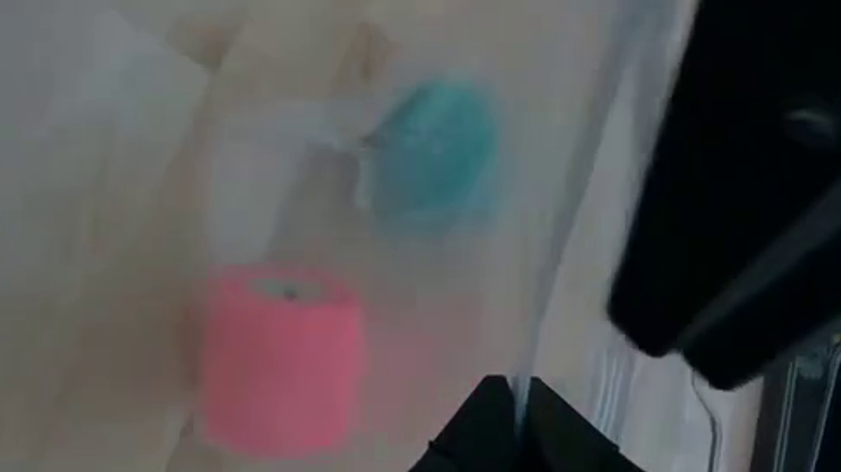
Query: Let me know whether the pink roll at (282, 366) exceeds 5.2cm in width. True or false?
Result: True.
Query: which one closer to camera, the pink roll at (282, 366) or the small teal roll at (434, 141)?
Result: pink roll
